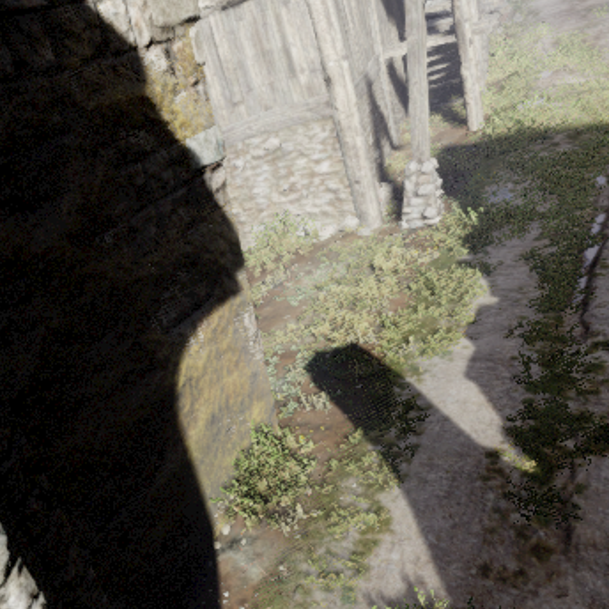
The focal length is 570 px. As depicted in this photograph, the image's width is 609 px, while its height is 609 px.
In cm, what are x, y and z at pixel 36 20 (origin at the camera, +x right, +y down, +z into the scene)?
(-203, -208, 442)

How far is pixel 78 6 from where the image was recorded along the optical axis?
15.7 ft

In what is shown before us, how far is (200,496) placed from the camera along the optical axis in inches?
252

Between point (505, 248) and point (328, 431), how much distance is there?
521 centimetres

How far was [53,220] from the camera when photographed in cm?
451

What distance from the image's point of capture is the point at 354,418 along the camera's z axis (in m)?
8.18

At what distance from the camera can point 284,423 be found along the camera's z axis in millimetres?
8357

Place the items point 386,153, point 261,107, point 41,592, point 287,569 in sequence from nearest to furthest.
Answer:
point 41,592
point 287,569
point 261,107
point 386,153

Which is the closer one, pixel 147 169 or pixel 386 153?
pixel 147 169

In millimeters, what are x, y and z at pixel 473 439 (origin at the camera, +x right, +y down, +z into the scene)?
(2045, 1720, 7208)

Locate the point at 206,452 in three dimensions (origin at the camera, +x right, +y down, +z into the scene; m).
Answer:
(-1.17, 1.77, 6.47)

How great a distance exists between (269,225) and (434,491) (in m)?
7.86

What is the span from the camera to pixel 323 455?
7646 millimetres

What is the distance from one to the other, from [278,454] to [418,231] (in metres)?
6.68

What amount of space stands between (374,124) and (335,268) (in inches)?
197

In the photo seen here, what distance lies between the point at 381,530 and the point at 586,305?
508cm

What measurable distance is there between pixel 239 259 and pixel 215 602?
4060 mm

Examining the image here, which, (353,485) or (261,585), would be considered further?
(353,485)

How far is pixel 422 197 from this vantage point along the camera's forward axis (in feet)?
42.0

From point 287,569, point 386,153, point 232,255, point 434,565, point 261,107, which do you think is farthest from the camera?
point 386,153

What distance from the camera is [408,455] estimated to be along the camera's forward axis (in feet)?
23.5

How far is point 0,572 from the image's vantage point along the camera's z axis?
164cm

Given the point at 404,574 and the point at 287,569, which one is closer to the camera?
the point at 404,574
